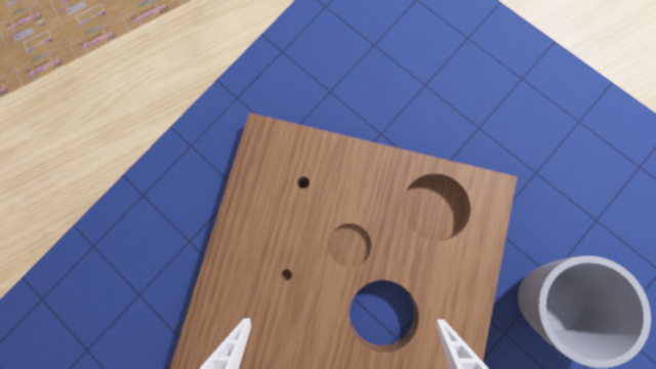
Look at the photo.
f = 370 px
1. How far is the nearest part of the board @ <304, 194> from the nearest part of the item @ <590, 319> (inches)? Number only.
0.6
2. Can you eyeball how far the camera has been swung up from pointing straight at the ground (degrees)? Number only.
10
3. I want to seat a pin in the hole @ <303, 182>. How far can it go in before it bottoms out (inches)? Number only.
0.5
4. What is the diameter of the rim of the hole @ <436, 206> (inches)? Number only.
1.6
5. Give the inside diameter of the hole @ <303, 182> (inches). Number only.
0.3
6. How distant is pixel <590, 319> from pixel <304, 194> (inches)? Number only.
6.9
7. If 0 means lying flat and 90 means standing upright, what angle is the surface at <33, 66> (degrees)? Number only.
0
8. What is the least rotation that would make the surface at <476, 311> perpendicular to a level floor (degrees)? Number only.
90
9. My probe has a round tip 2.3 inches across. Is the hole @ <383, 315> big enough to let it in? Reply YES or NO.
NO
